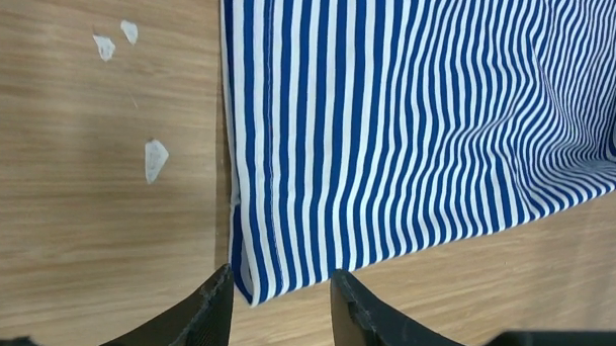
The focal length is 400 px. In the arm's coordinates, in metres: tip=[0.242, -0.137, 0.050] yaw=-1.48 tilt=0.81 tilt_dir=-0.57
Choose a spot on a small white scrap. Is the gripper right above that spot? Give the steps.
Small white scrap: at (156, 152)
Spot straight below the gripper: (239, 247)
Gap right in the image ~ -0.033 m
Gap up in the image ~ 0.043 m
Image right, in the arm's axes = (cos(yaw), sin(yaw)) = (cos(-1.48), sin(-1.48)) = (0.091, -0.996)
Image up, in the arm's axes = (-sin(yaw), cos(yaw)) = (0.996, 0.091)
Move = gap right * image right + gap up * image up = -0.033 * (0.091, -0.996) + 0.043 * (0.996, 0.091) = (0.040, 0.037) m
Goal = tip + move = (0.242, -0.137) + (0.040, 0.037) = (0.282, -0.100) m
Length of the move = sqrt(0.040**2 + 0.037**2) = 0.054 m
Lined up (within 0.02 m)? 0.054 >= 0.02, so no
